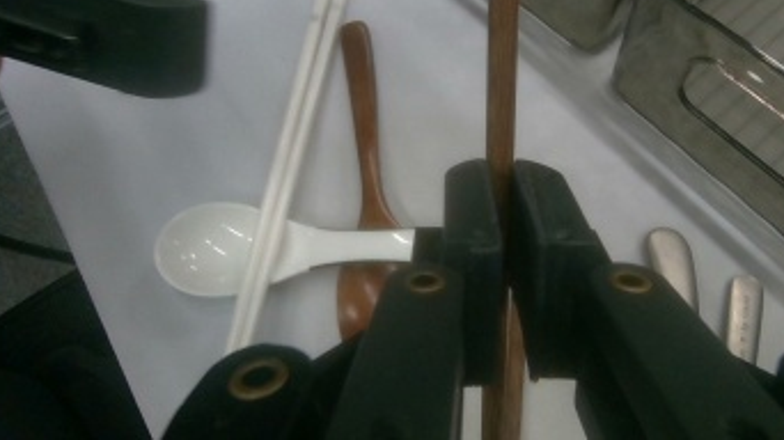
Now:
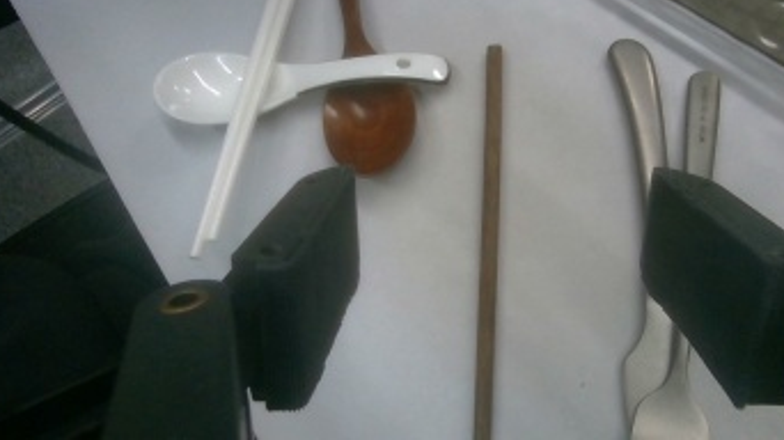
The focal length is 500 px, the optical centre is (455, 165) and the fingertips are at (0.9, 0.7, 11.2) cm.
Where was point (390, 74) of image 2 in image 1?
[410, 261]
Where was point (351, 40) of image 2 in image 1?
[369, 204]
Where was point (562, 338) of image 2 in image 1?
out of view
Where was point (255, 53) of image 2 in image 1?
[266, 206]
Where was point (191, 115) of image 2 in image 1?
[196, 284]
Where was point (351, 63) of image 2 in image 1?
[368, 236]
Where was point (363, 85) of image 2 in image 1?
[380, 267]
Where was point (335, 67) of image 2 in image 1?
[351, 240]
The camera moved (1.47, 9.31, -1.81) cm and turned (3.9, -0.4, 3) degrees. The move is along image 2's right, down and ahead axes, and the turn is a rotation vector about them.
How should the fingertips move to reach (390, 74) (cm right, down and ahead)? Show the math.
Match in image 1: (410, 261)
Lens distortion: small
Corrected for the turn = (410, 261) rotated by (-3.9, 0.4, -3) degrees = (419, 299)
Parallax in y = 299 - 74 = 225 px
Pixels from centre = 299 - 165 = 134 px
Depth = (focal length · move down - pixels from centre · move ahead) / parallax = (500 · 9.31 - 134 · (-1.81)) / 225 = (4655 - (-242.54)) / 225 = 4897.54 / 225 = 21.8 cm
Right of the camera = (x - centre x) · depth / focal length = (390 - 455) · 21.8 / 500 = -2.8 cm
Down from the camera = (y - centre y) · depth / focal length = (74 - 165) · 21.8 / 500 = -4.0 cm
Offset = (right, down, depth) - fingertips = (-2.8, -4.0, 21.8) - (0.9, 0.7, 11.2) = (-3.7, -4.7, 10.6) cm
Between the fingers? no
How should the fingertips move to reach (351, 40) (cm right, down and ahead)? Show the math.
Match in image 1: (369, 204)
Lens distortion: small
Corrected for the turn = (369, 204) rotated by (-3.9, 0.4, -3) degrees = (375, 243)
Parallax in y = 243 - 40 = 203 px
Pixels from centre = 243 - 165 = 78 px
Depth = (focal length · move down - pixels from centre · move ahead) / parallax = (500 · 9.31 - 78 · (-1.81)) / 203 = (4655 - (-141.18)) / 203 = 4796.18 / 203 = 23.6 cm
Right of the camera = (x - centre x) · depth / focal length = (351 - 455) · 23.6 / 500 = -4.9 cm
Down from the camera = (y - centre y) · depth / focal length = (40 - 165) · 23.6 / 500 = -5.9 cm
Offset = (right, down, depth) - fingertips = (-4.9, -5.9, 23.6) - (0.9, 0.7, 11.2) = (-5.8, -6.6, 12.4) cm
Between the fingers? no
